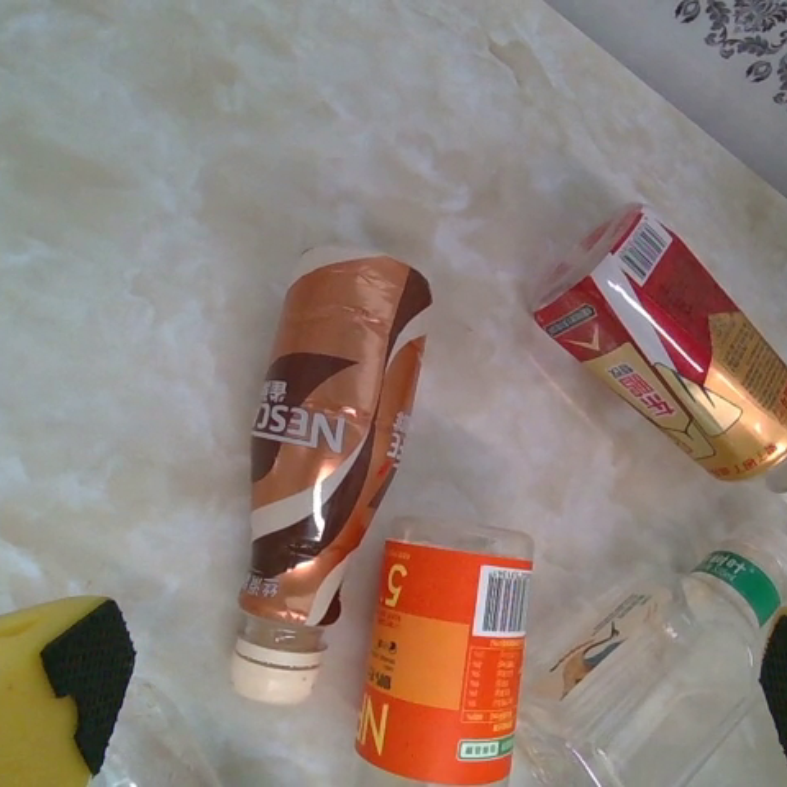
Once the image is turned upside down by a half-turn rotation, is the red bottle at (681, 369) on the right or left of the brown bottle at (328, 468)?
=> left
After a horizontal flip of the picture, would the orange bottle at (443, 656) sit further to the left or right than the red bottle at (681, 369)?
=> right
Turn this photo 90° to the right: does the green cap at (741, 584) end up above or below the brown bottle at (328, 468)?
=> below
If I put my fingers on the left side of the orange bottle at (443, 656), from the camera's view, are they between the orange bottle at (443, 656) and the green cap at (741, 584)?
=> no
